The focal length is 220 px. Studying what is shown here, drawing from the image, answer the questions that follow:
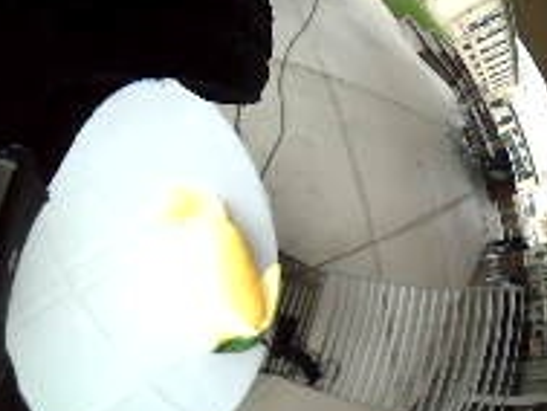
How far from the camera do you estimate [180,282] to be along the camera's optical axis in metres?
0.305

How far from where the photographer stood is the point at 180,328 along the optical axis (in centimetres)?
28.5

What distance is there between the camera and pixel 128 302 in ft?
0.859

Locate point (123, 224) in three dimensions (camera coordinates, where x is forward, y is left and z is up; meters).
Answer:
(0.285, 0.223, -0.023)

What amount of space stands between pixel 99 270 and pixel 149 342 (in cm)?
12.8

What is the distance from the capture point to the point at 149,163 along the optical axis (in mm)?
323

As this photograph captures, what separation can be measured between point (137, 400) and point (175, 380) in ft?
0.243

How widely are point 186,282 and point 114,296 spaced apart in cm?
11.1

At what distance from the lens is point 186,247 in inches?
12.69

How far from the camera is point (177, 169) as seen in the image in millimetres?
344

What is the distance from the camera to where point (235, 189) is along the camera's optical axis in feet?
1.254

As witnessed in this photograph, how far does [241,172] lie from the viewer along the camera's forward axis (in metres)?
0.395

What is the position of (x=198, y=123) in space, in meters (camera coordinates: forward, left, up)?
(0.377, 0.136, 0.151)

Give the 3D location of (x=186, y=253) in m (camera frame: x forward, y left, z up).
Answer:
(0.320, 0.135, -0.072)

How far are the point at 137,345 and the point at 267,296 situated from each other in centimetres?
21.4

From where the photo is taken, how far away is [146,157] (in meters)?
0.323

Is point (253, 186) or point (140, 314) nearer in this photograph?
point (140, 314)

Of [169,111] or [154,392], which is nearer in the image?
[154,392]

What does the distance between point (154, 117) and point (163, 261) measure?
24.4 cm

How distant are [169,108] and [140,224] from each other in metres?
0.209

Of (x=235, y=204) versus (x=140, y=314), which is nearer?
(x=140, y=314)
